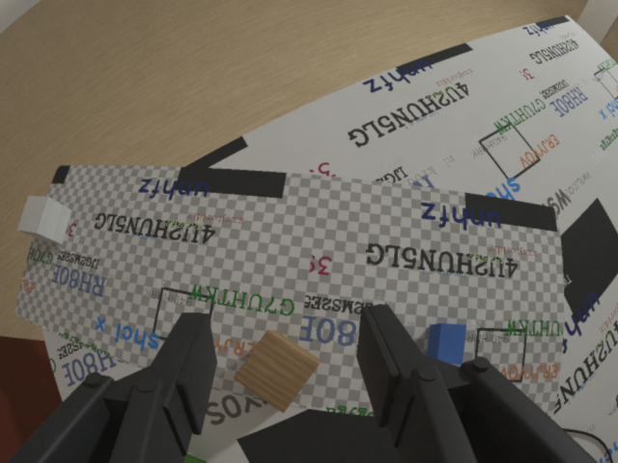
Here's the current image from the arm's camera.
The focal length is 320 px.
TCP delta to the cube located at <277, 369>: 3 millimeters to the left / 88 millimeters down / 81 millimeters forward.
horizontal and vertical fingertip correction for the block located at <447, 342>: 123 millimeters to the right / 77 millimeters down.
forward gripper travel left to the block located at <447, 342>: 84 millimeters.
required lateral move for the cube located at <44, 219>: Left.
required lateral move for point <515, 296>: Right.
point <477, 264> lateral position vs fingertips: 174 millimeters to the right.
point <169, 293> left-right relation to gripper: Left.
